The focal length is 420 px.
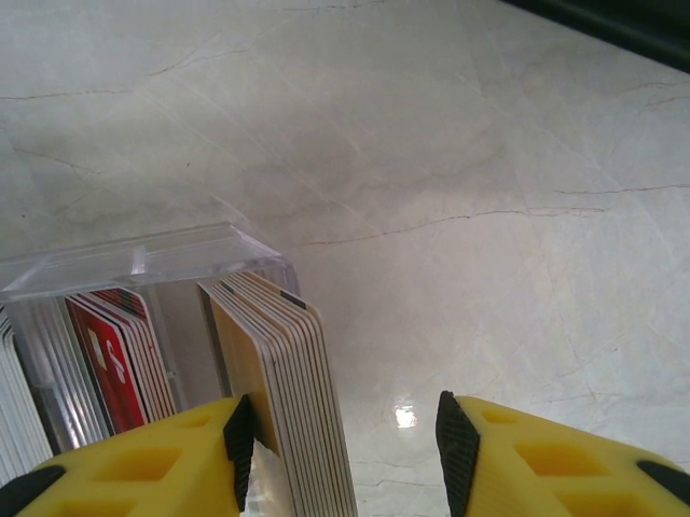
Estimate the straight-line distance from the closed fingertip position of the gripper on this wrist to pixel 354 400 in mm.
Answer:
75

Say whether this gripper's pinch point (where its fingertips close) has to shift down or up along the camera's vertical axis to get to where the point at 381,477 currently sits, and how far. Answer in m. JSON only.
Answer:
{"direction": "down", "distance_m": 0.055}

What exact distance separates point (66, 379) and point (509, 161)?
0.492 ft

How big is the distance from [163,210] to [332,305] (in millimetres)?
67

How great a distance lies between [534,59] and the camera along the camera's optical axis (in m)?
0.14

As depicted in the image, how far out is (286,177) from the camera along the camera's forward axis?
14.4 cm

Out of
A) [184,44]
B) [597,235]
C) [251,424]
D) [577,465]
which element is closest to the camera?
[577,465]

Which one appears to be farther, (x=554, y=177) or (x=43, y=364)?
(x=554, y=177)

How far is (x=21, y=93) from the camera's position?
13.2cm

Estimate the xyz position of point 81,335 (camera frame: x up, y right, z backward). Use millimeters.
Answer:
(-19, -64, -104)

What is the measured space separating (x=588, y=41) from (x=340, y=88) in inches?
3.37

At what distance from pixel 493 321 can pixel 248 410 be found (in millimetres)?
106

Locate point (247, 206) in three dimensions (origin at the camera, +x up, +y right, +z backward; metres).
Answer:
(0.018, -0.032, -0.145)

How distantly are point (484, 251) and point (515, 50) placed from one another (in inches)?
2.72

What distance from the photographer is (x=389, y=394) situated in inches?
6.52

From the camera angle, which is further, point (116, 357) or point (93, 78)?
point (93, 78)

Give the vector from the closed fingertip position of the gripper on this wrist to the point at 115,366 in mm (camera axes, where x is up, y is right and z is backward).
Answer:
(11, -53, -4)

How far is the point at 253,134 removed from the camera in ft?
0.46

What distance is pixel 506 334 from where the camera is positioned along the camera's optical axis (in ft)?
0.54

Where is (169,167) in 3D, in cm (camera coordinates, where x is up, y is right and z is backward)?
(3.1, -5.7, -14.0)

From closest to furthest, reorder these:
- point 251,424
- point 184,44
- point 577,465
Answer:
1. point 577,465
2. point 251,424
3. point 184,44

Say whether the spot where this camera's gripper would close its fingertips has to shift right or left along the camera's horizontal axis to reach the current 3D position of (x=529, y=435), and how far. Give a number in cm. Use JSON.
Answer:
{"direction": "right", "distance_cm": 3.0}

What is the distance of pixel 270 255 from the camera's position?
0.467 ft

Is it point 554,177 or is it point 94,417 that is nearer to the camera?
point 94,417

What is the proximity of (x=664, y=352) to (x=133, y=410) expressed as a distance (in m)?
0.20

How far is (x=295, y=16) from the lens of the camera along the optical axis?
13.3 cm

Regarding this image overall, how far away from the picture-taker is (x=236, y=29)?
133 mm
